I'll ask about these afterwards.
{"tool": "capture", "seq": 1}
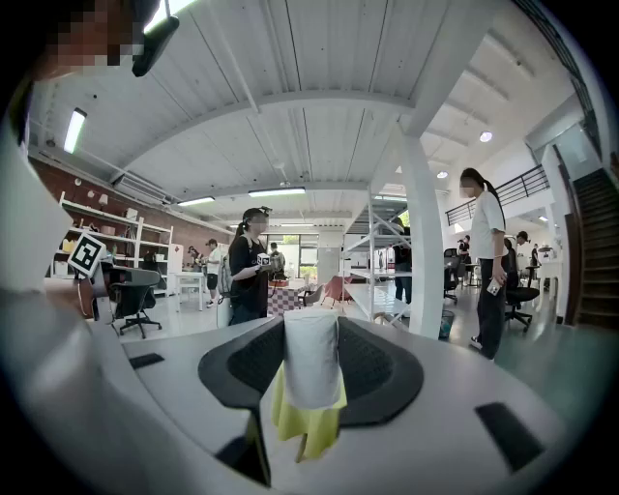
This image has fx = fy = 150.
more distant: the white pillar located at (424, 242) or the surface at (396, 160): The surface at (396, 160).
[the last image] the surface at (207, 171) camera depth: 2.55 m.
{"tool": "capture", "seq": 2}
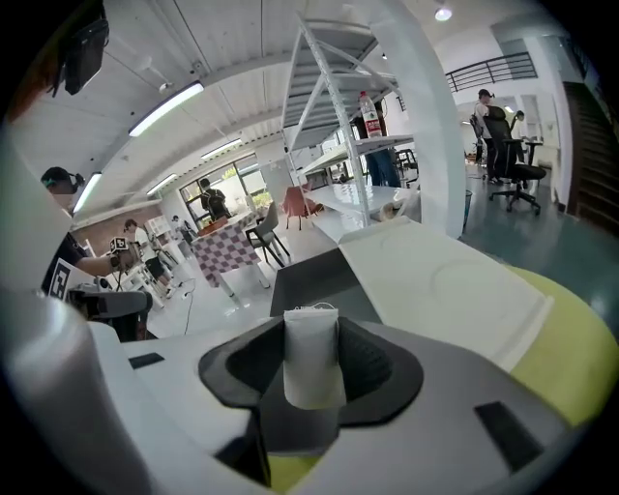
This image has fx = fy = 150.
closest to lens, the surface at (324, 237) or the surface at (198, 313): The surface at (198, 313).
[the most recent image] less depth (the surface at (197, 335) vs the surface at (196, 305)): The surface at (197, 335).
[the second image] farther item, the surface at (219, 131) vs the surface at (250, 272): The surface at (219, 131).
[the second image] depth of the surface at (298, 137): 1.58 m.
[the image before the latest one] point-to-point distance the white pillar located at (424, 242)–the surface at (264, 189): 2.84 m.
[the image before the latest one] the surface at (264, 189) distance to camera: 2.83 m.
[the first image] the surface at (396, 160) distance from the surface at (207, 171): 3.56 m.
